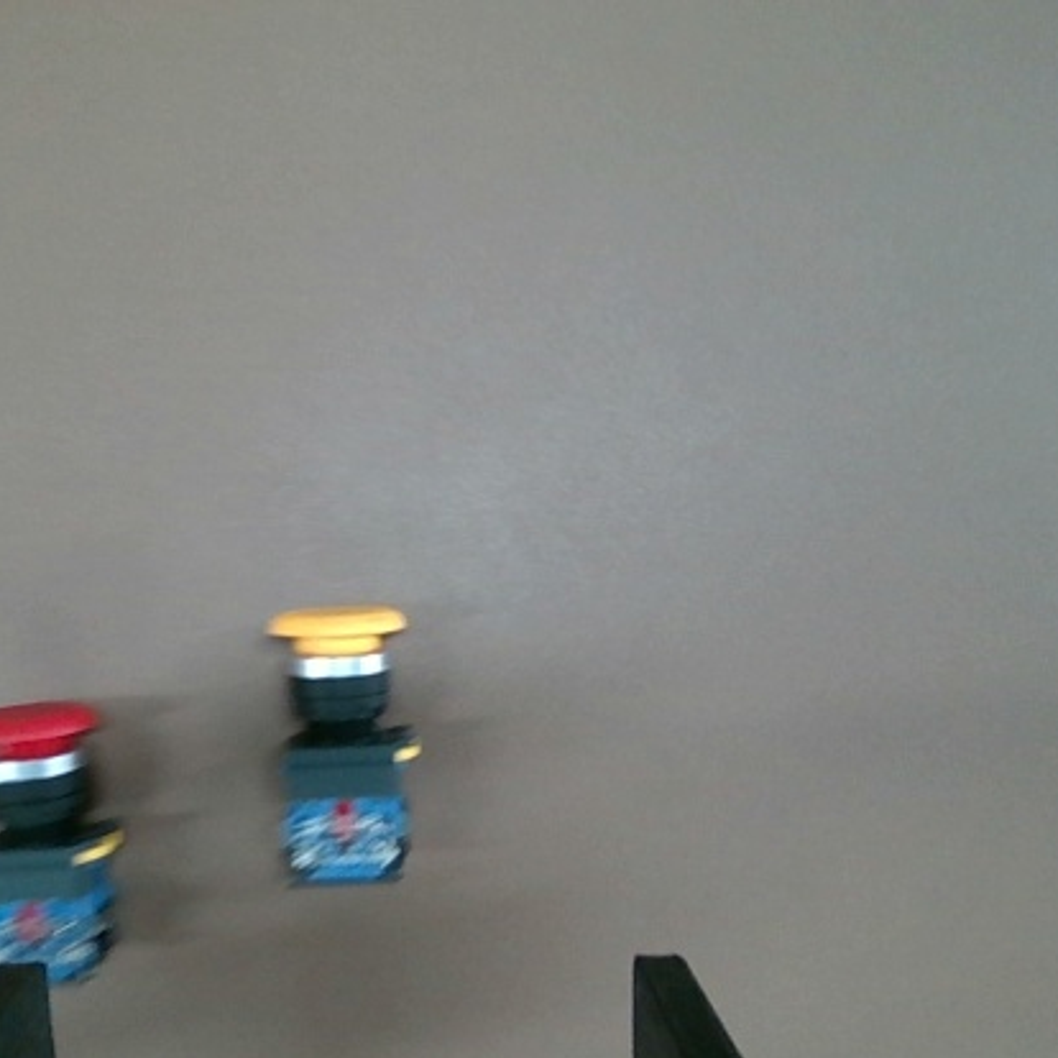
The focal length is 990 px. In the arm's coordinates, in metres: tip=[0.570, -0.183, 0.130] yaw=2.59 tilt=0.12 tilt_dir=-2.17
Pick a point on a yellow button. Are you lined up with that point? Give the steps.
Yellow button: pixel (343, 757)
Going straight down, the gripper lands at: (364, 823)
Gap right in the picture ≈ -0.006 m
Gap up in the picture ≈ 0.020 m
Picture right, in the arm's axes = (cos(yaw), sin(yaw)) = (cos(2.59), sin(2.59)) = (-0.852, 0.524)
Picture up, in the arm's axes = (-sin(yaw), cos(yaw)) = (-0.524, -0.852)
Move = gap right × picture right + gap up × picture up = -0.006 × (-0.852, 0.524) + 0.020 × (-0.524, -0.852) = (-0.005, -0.020) m
Goal = tip + move = (0.570, -0.183) + (-0.005, -0.020) = (0.565, -0.203) m
Length of the move = √((-0.005)² + (-0.020)²) = 0.021 m
Lined up (within 0.02 m)? 0.021 ≥ 0.02, so no
